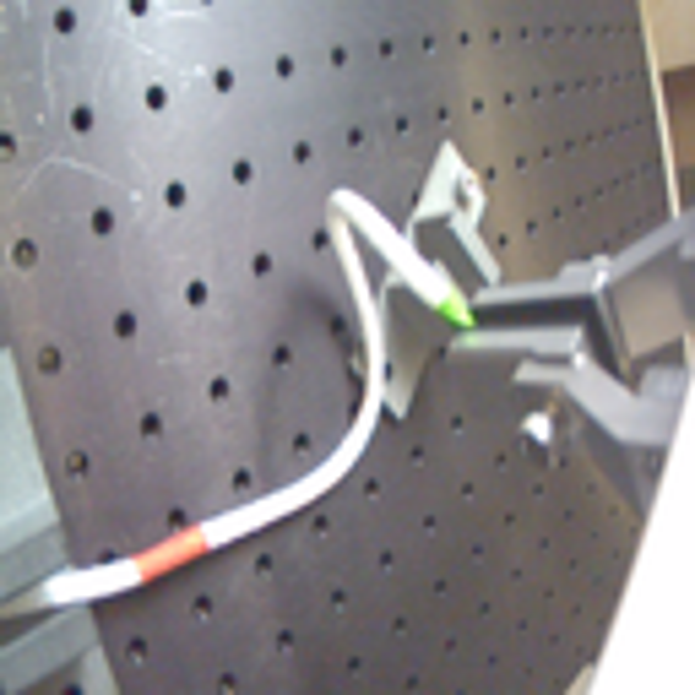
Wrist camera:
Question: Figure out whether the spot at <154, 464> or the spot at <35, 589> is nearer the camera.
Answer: the spot at <35, 589>

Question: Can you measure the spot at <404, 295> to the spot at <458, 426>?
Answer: 6.1 centimetres

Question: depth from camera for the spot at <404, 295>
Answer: 21.1 centimetres

